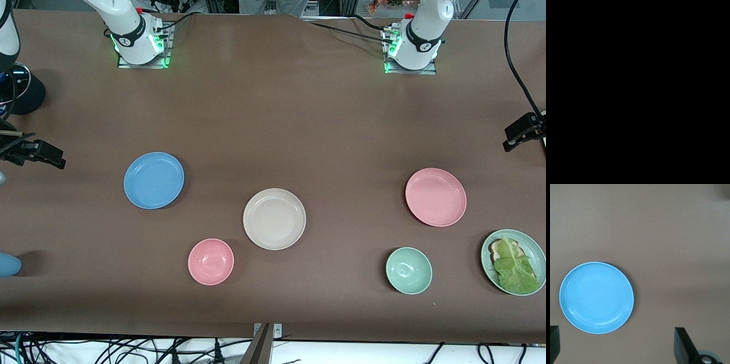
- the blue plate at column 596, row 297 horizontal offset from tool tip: left 8.2 centimetres
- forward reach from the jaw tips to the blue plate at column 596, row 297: 36.9 centimetres
